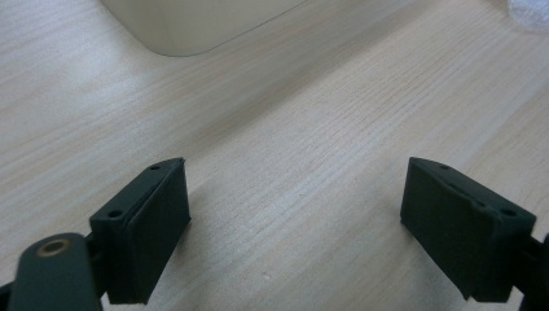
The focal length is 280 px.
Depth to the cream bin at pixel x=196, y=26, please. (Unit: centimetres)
13.1 centimetres.

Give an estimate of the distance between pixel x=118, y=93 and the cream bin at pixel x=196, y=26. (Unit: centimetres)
Roughly 4.9 centimetres in a straight line.

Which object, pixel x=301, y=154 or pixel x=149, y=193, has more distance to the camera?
That would be pixel x=301, y=154.

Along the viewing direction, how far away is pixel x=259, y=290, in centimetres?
Roughly 9.4 centimetres.

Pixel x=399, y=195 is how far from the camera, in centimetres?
Depth: 11.1 centimetres.

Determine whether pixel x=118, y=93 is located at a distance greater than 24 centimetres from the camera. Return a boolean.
False

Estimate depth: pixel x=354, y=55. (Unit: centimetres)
I'd estimate 14.7 centimetres.

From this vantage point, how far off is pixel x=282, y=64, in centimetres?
Depth: 14.4 centimetres.

